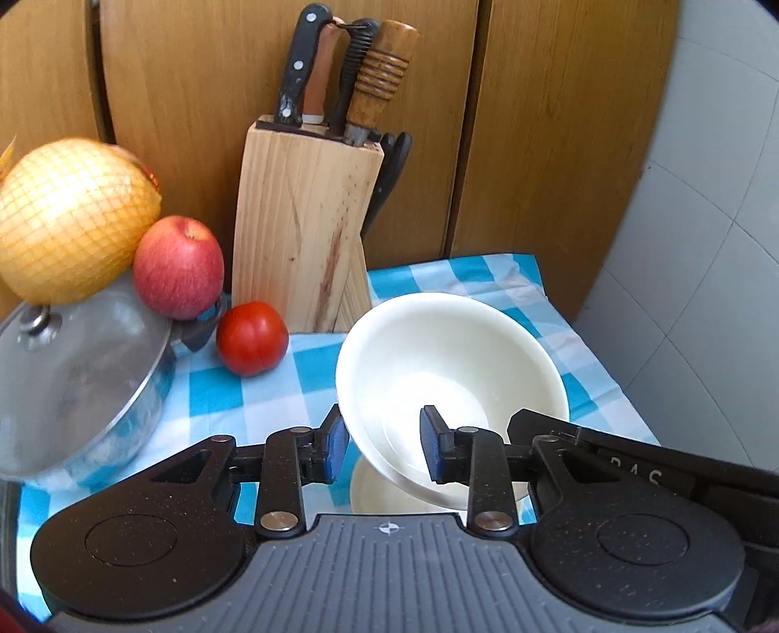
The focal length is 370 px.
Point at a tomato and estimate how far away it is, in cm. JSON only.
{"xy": [252, 335], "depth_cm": 30.2}
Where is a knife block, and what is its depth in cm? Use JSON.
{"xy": [304, 190], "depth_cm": 27.0}
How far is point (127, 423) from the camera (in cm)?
20.7
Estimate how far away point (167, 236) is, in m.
0.232
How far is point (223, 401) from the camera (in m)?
0.307
